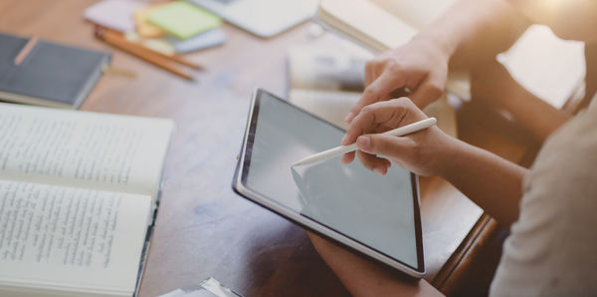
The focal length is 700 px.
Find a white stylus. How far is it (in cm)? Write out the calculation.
Pixel: (354, 148)
Edge pixels: (293, 164), (436, 120)
Span in the image = √((436 - 293)² + (164 - 120)²) = 150 px
Real span ≈ 15.9 cm
Depth = focal length · real span / span in the image = 700 · 15.9 / 150 = 74.2 cm
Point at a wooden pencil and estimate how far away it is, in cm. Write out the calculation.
Pixel: (138, 51)
Edge pixels: (95, 30), (192, 78)
Span in the image = √((192 - 95)² + (78 - 30)²) = 108 px
Real span ≈ 15.1 cm
Depth = focal length · real span / span in the image = 700 · 15.1 / 108 = 97.9 cm
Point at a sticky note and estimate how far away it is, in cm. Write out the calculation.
Pixel: (198, 41)
Edge pixels: (172, 45), (225, 36)
Span in the image = √((225 - 172)² + (45 - 36)²) = 54 px
Real span ≈ 7.8 cm
Depth = focal length · real span / span in the image = 700 · 7.8 / 54 = 101.1 cm
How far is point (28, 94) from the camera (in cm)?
85.0
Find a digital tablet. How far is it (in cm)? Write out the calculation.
Pixel: (328, 186)
Edge pixels: (247, 129), (422, 252)
Span in the image = √((422 - 247)² + (252 - 129)²) = 214 px
Real span ≈ 22.5 cm
Depth = focal length · real span / span in the image = 700 · 22.5 / 214 = 73.6 cm
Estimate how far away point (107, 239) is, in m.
0.697
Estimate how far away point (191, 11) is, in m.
1.057
